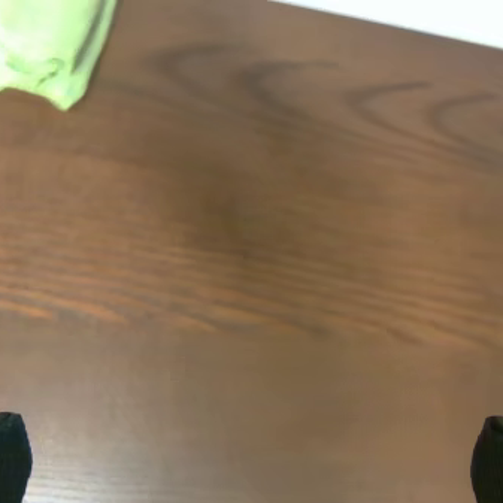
required lateral move for the cloth located at (x=32, y=44):
Left
range to the cloth located at (x=32, y=44):
0.399 m
Vertical direction from the tool axis to the cloth located at (x=32, y=44) in wrist view:
Up
